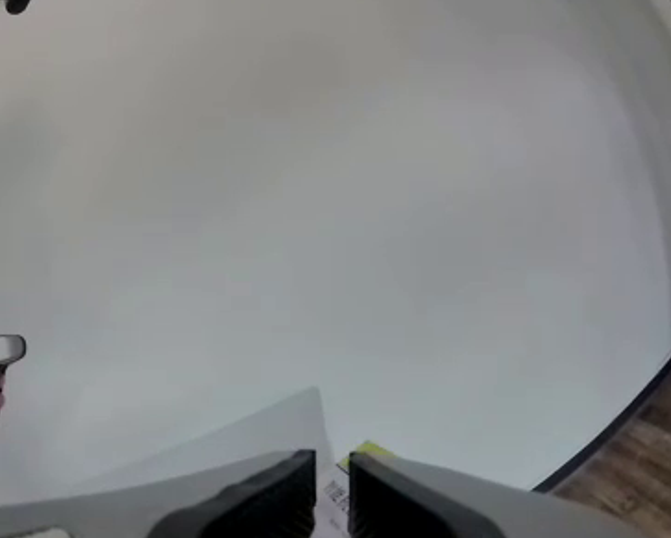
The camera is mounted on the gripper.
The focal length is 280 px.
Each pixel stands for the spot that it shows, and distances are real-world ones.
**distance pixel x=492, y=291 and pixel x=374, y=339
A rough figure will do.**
27 centimeters

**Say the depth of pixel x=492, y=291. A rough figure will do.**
53 centimeters

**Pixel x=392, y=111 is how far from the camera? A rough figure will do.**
51 centimeters

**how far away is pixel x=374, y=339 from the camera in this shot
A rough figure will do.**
51 centimeters

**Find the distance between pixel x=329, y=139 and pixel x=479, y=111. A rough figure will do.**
32 centimeters

